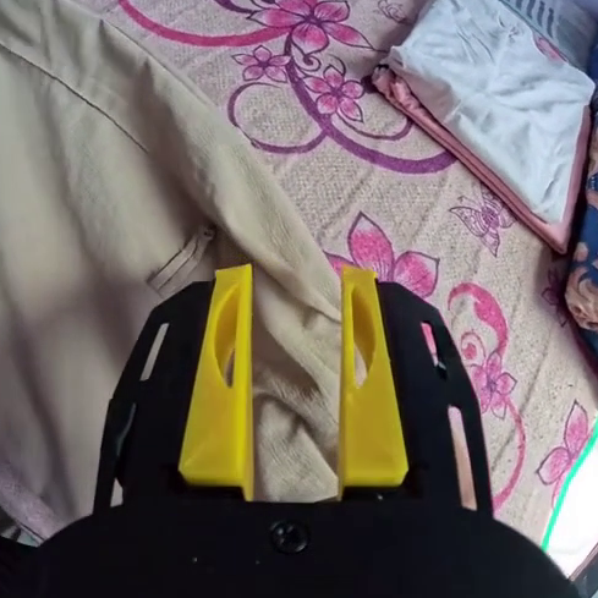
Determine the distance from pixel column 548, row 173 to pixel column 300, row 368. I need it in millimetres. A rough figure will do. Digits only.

376

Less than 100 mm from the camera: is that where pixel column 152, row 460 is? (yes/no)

yes

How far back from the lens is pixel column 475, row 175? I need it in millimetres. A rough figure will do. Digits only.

343

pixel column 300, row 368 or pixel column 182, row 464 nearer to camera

pixel column 182, row 464

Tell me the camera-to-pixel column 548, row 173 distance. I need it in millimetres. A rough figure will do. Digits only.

331

